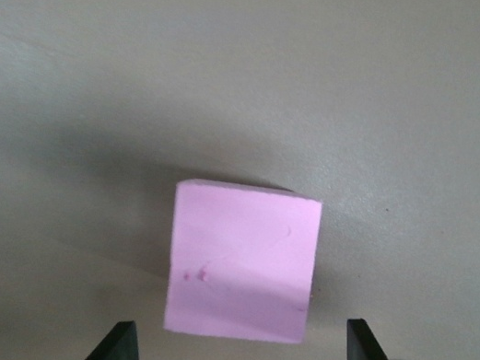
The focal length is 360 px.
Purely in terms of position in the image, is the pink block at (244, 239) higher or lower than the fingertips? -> The pink block at (244, 239) is higher in the image.
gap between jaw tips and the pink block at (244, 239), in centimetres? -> Right now, the pink block at (244, 239) is 4.4 centimetres from the gripper tips.
